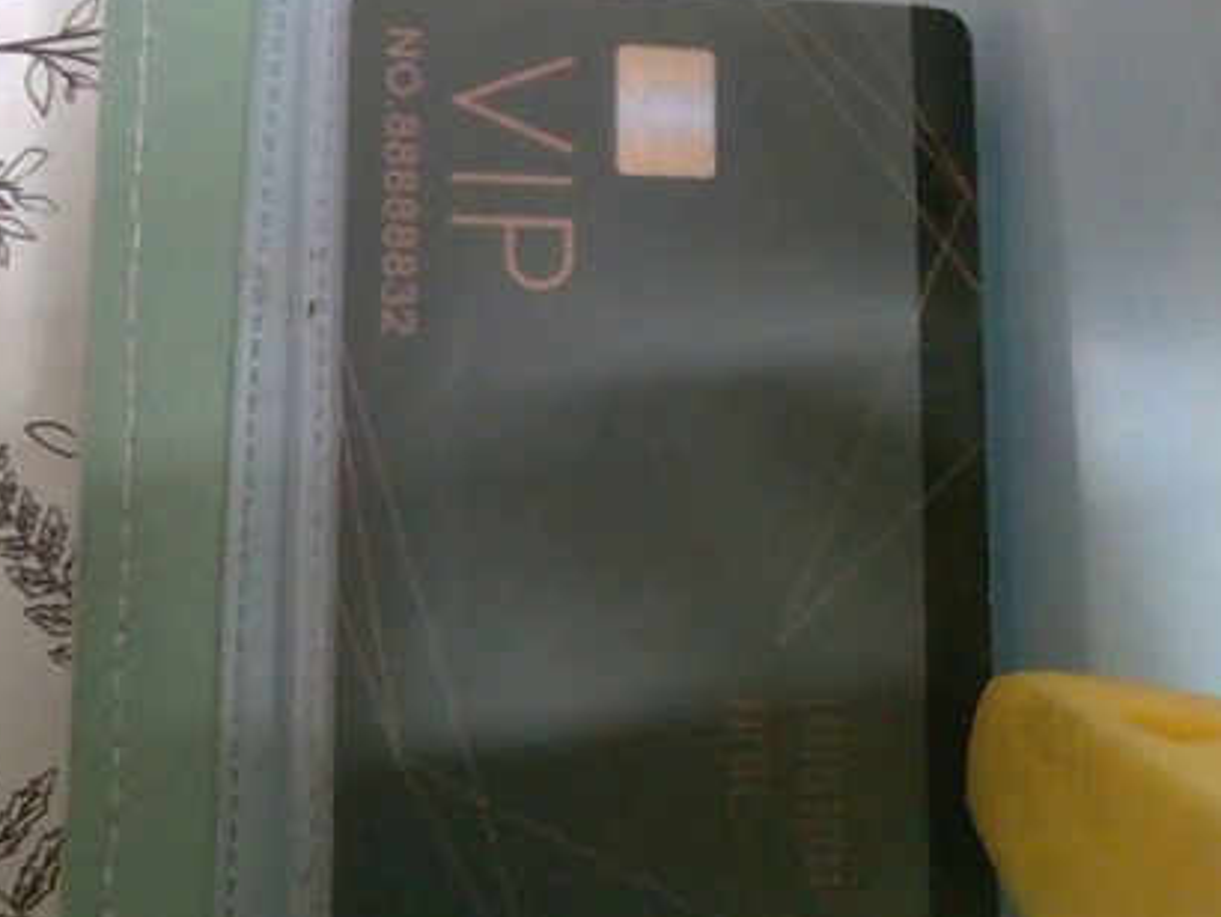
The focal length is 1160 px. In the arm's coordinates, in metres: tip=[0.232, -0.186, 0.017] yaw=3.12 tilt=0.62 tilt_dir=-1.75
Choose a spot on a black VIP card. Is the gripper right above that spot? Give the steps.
Black VIP card: at (668, 540)
Going straight down, the gripper lands at: (485, 721)
Error right in the picture ≈ 0.014 m
Error up in the picture ≈ 0.014 m
Picture right, in the arm's axes = (cos(yaw), sin(yaw)) = (cos(3.12), sin(3.12)) = (-1.000, 0.022)
Picture up, in the arm's axes = (-sin(yaw), cos(yaw)) = (-0.022, -1.000)
Move = error right × picture right + error up × picture up = 0.014 × (-1.000, 0.022) + 0.014 × (-0.022, -1.000) = (-0.014, -0.014) m
New position = tip + move = (0.232, -0.186) + (-0.014, -0.014) = (0.218, -0.200) m
Length of the move = √((-0.014)² + (-0.014)²) = 0.01980 m
Lined up (within 0.02 m)? 0.01980 < 0.02, so yes
